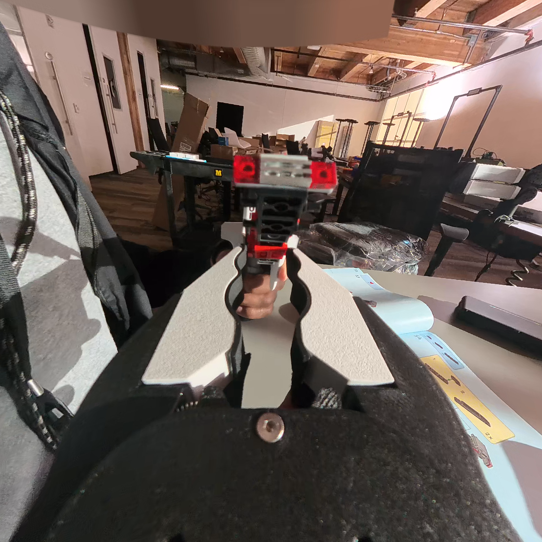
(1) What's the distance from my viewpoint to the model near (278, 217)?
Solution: 10.0 cm
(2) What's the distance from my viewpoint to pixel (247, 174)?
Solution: 7.6 cm
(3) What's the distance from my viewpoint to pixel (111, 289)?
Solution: 28.2 cm
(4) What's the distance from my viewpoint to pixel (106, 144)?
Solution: 432.2 cm
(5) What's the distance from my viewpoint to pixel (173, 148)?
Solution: 222.7 cm
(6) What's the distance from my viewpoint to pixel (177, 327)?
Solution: 7.9 cm
